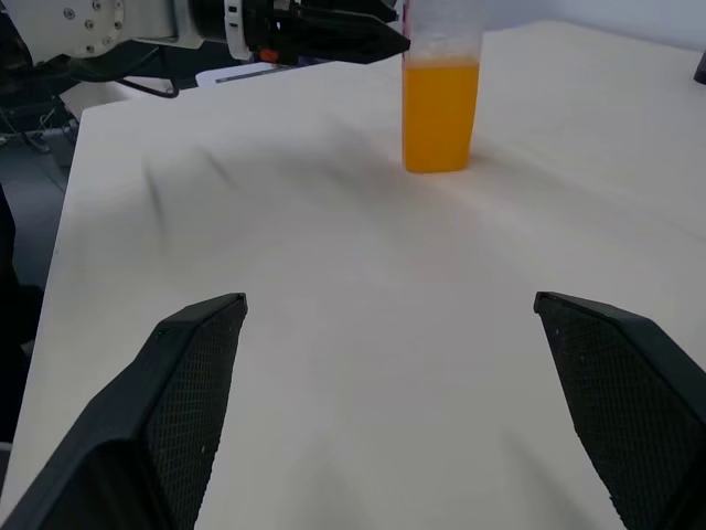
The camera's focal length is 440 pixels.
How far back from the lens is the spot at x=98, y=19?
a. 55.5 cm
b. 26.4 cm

b

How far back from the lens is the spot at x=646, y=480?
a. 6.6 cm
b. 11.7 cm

a

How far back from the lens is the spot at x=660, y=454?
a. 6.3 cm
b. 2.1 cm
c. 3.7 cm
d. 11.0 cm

a

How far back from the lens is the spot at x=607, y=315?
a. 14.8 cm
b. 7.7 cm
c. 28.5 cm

b

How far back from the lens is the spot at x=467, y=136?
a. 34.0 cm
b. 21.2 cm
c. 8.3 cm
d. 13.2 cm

a

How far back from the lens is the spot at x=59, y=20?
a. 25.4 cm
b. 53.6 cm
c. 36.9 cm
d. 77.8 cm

a

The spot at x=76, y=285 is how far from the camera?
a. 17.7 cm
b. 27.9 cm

b

